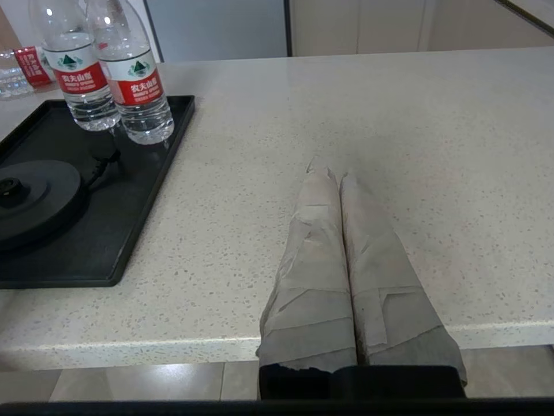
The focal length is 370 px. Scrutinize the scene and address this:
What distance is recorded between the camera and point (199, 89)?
2.000ft

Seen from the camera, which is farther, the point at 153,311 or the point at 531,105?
the point at 531,105

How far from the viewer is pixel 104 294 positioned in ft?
1.121

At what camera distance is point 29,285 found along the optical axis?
357mm

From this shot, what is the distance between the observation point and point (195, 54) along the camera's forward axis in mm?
1648

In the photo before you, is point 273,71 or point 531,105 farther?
point 273,71

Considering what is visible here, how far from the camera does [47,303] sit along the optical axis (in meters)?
0.343

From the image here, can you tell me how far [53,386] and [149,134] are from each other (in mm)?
1047

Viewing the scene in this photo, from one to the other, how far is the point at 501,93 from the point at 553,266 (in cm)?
32.3

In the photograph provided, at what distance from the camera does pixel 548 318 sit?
10.75 inches

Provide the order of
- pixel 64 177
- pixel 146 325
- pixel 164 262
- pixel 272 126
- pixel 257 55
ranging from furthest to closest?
pixel 257 55 > pixel 272 126 > pixel 64 177 > pixel 164 262 > pixel 146 325

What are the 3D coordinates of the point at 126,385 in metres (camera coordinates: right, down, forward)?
(-0.458, 0.539, 1.152)

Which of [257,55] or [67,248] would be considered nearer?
[67,248]

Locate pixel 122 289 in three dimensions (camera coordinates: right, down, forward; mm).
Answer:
(-139, 73, 343)

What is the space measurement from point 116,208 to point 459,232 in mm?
359

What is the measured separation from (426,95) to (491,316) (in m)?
0.367

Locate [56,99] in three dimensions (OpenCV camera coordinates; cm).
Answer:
(-36.3, -17.8, 63.4)

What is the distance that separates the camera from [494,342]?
28.7 cm

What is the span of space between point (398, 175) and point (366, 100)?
18.1cm

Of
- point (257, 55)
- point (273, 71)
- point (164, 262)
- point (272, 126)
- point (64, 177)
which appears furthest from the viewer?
point (257, 55)

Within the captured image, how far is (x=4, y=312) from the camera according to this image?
341 mm

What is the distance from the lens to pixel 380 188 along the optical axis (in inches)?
15.71

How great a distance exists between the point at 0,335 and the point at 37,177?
191mm
